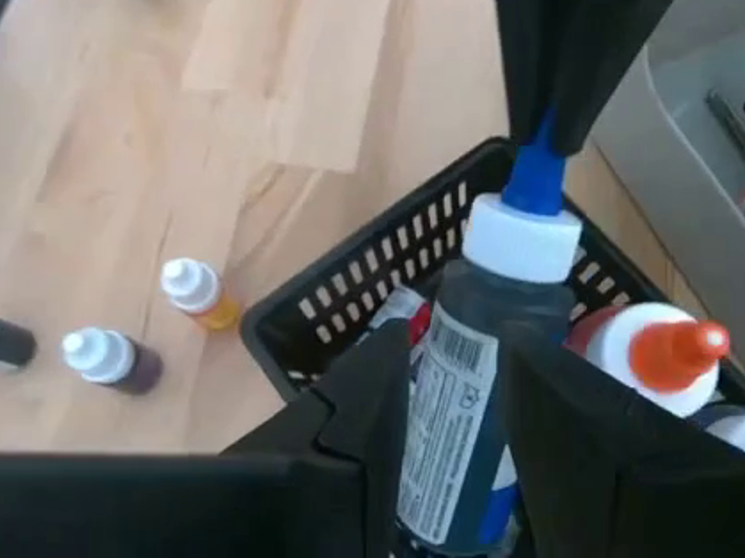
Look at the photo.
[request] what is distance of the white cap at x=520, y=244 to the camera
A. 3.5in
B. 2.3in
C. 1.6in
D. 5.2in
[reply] D
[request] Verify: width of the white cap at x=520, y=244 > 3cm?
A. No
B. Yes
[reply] A
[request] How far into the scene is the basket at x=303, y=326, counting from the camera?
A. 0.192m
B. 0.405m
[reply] A
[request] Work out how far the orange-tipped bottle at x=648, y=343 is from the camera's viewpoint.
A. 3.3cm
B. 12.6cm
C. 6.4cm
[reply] B
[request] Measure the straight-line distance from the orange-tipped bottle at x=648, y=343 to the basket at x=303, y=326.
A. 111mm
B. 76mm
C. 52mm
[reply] A
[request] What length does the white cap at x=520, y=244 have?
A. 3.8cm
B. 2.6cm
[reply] B
